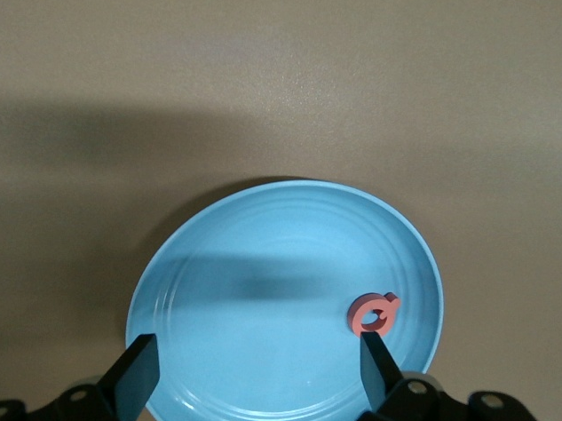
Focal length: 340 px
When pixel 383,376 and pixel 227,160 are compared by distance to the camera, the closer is pixel 383,376.
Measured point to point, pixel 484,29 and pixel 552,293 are 21 cm apart.
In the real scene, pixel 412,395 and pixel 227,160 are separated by 15 cm, point to point.
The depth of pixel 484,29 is 21 cm.
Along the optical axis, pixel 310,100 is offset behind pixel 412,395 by 10 cm.
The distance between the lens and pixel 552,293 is 27 cm.
